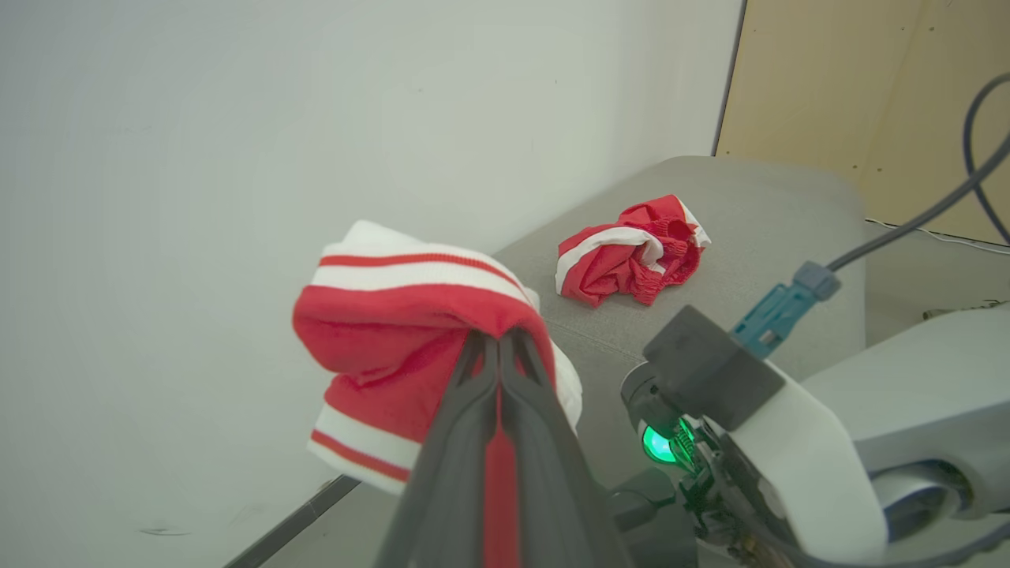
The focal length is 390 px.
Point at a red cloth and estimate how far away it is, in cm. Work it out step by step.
Location: (633, 257)
Edges: (613, 223), (651, 304)
Size in pixels = √((651 − 613)² + (304 − 223)²) = 89 px
Actual size ≈ 11.2 cm
Distance = focal length × actual size ÷ size in pixels = 390 × 11.2 ÷ 89 = 49.1 cm
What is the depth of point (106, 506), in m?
0.371
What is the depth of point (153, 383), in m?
0.379
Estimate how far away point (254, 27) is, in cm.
35.3
